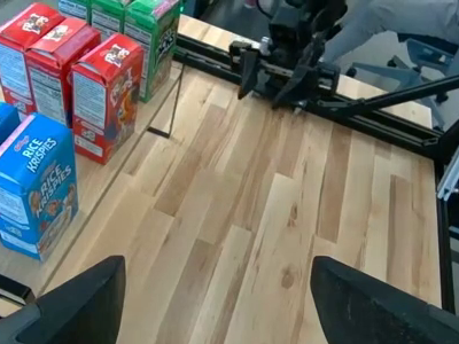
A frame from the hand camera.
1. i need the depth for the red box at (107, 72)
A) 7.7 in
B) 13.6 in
B
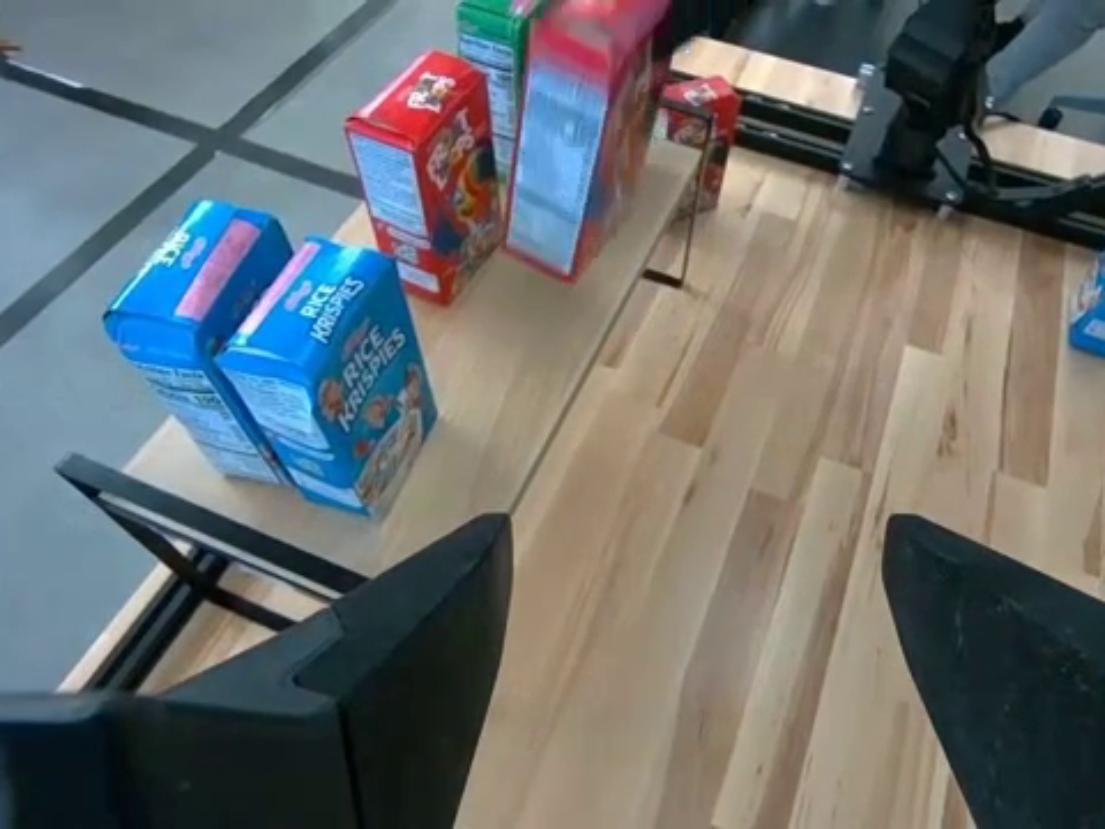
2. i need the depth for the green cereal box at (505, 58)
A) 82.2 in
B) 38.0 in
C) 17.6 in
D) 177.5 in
C
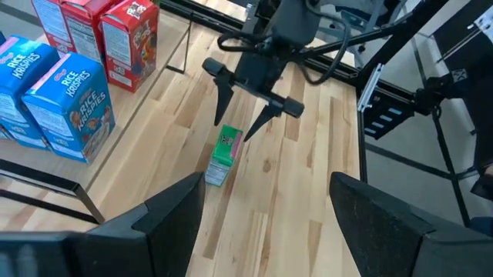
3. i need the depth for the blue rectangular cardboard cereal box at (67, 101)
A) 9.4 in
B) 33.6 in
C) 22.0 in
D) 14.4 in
A
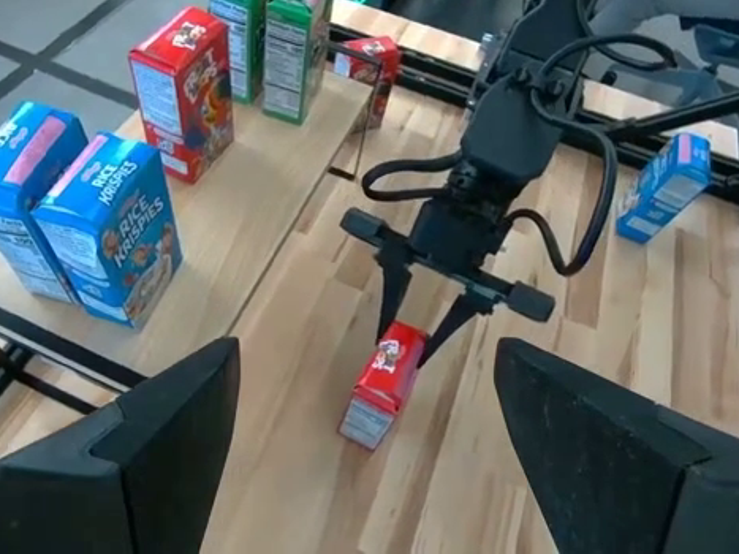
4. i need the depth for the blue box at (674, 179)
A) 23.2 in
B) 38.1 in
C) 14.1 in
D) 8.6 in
A
